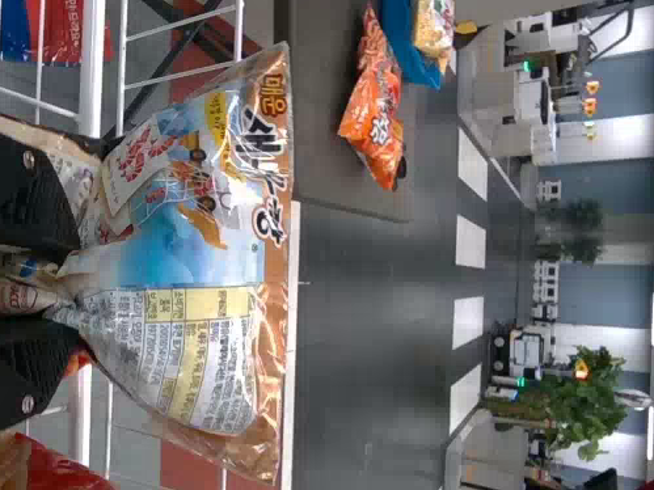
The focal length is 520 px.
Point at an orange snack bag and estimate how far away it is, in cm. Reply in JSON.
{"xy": [372, 130], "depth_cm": 102.1}
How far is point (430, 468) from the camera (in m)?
4.63
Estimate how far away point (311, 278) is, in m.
2.87
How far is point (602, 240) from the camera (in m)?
7.23
